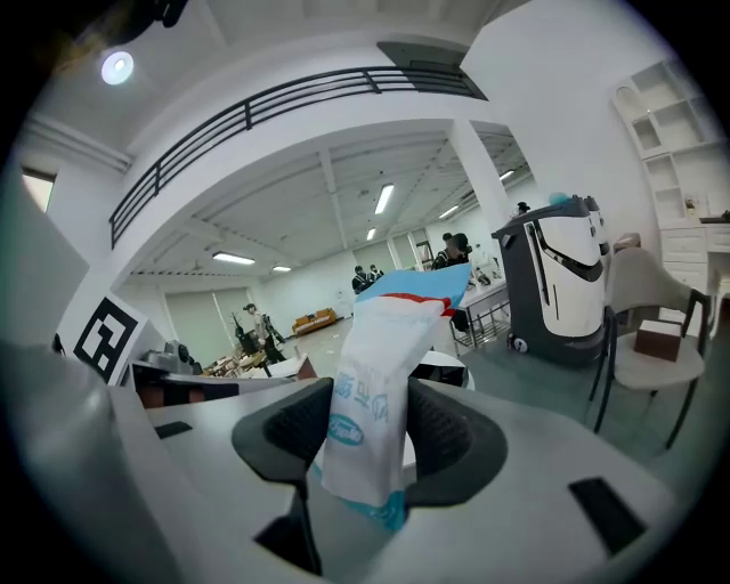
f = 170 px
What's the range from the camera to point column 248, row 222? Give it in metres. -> 2.52 meters
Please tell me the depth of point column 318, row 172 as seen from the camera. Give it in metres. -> 2.09 meters
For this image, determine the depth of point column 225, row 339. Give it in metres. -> 3.96 meters
